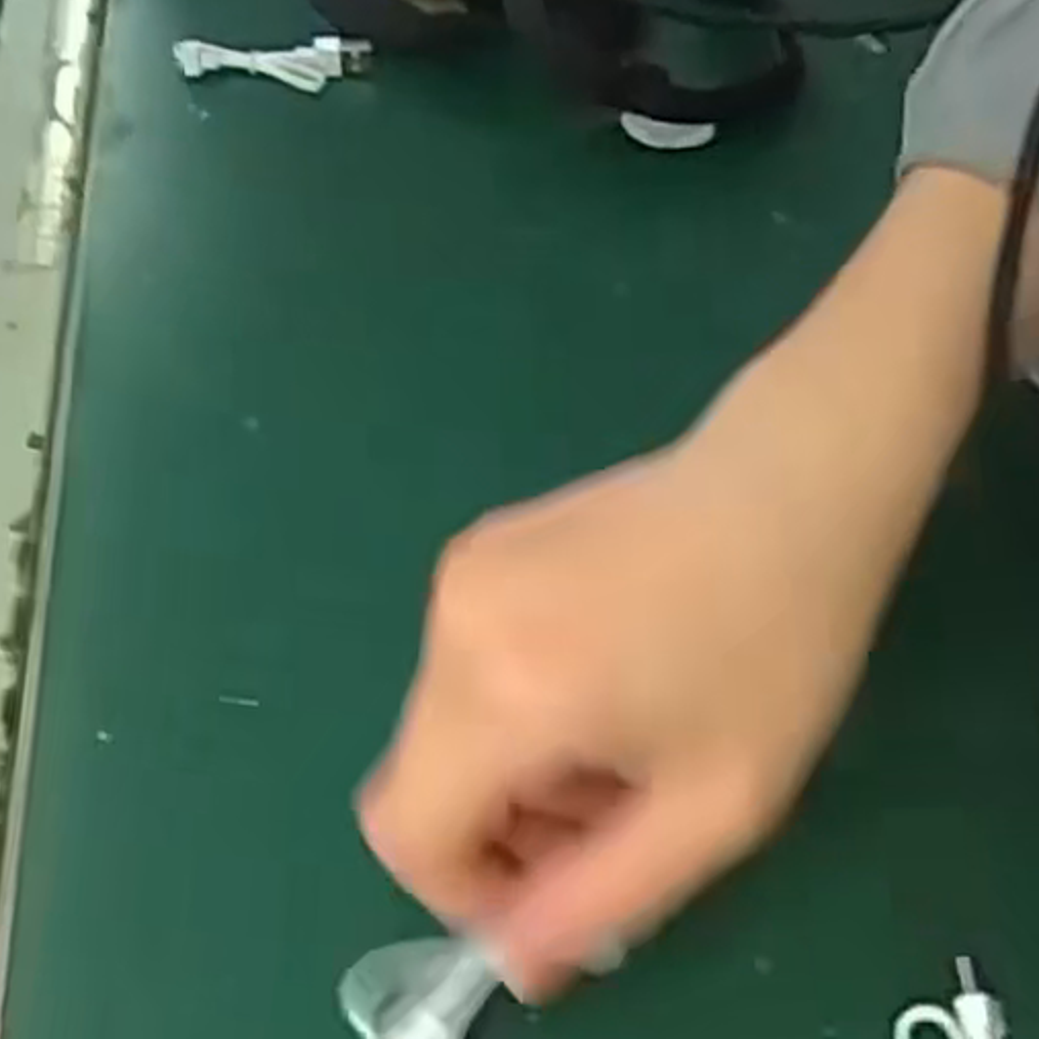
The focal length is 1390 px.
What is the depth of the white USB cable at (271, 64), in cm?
54.7
